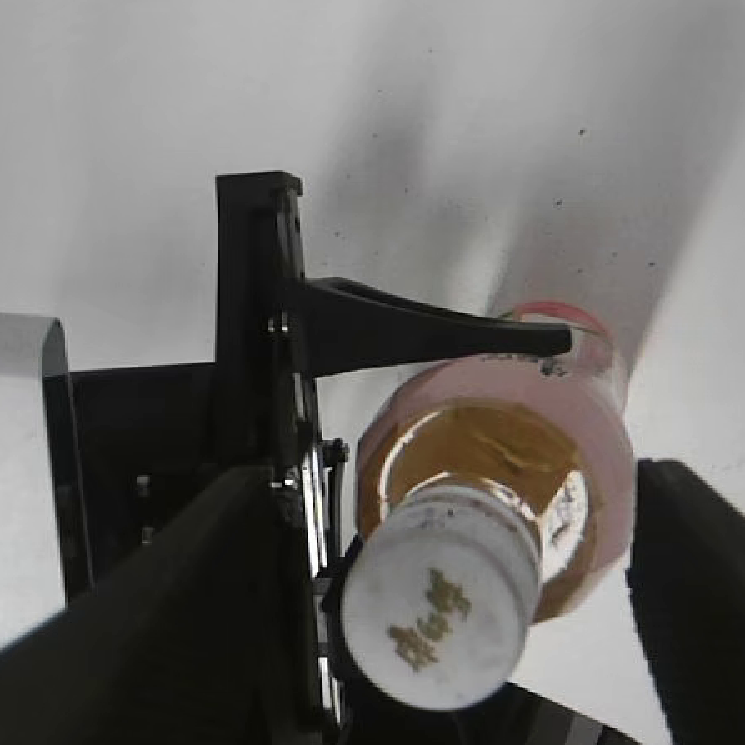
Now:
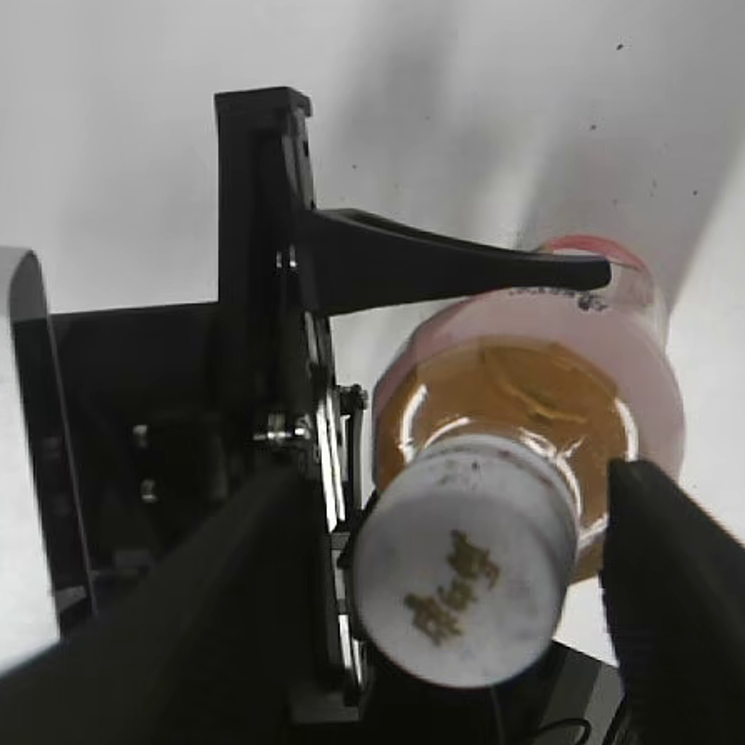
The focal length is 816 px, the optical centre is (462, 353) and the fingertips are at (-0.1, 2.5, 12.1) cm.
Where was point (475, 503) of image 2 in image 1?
[449, 545]
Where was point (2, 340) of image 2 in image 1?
[34, 400]
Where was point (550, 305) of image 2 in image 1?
[517, 371]
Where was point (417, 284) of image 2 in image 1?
[398, 348]
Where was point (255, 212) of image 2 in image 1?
[254, 281]
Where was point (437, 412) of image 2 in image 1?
[416, 465]
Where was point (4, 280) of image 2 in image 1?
[36, 346]
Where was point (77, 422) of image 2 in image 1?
[86, 472]
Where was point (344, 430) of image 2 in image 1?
[326, 481]
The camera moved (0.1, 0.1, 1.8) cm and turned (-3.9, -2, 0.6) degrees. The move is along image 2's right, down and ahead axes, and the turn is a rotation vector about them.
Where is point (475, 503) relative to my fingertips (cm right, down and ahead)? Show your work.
In image 1: (449, 545)
Lens distortion: small
Corrected for the turn = (449, 545) rotated by (3.9, 2, -0.6) degrees = (479, 487)
Shift in y = 487 − 503 = -16 px
Pixels from centre = 487 − 353 = 134 px
Depth = (focal length × move down − pixels from centre × move ahead) ÷ shift = (816 × 0.1 − 134 × 1.8) ÷ (-16) = (81.6 − 241.2) ÷ (-16) = -159.6 ÷ (-16) = 10.0 cm
Right of the camera = (x − centre x) × depth ÷ focal length = (475 − 462) × 10.0 ÷ 816 = 0.2 cm
Down from the camera = (y − centre y) × depth ÷ focal length = (503 − 353) × 10.0 ÷ 816 = 1.8 cm
Offset = (right, down, depth) − fingertips = (0.2, 1.8, 10.0) − (-0.1, 2.5, 12.1) = (0.3, -0.7, -2.1) cm
Between the fingers? maybe
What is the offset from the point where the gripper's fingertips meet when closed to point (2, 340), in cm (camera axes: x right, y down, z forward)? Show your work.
In image 1: (34, 400)
Lens distortion: small
Corrected for the turn = (34, 400) rotated by (3.9, 2, -0.6) degrees = (71, 348)
Shift in x = 71 − 2 = 69 px
Pixels from centre = 71 − 462 = -391 px
Depth = (focal length × move right − pixels from centre × move ahead) ÷ shift = (816 × 0.1 − (-391) × 1.8) ÷ 69 = (81.6 − (-703.8)) ÷ 69 = 785.4 ÷ 69 = 11.4 cm
Right of the camera = (x − centre x) × depth ÷ focal length = (2 − 462) × 11.4 ÷ 816 = -6.4 cm
Down from the camera = (y − centre y) × depth ÷ focal length = (340 − 353) × 11.4 ÷ 816 = -0.2 cm
Offset = (right, down, depth) − fingertips = (-6.4, -0.2, 11.4) − (-0.1, 2.5, 12.1) = (-6.3, -2.7, -0.7) cm
Between the fingers? no
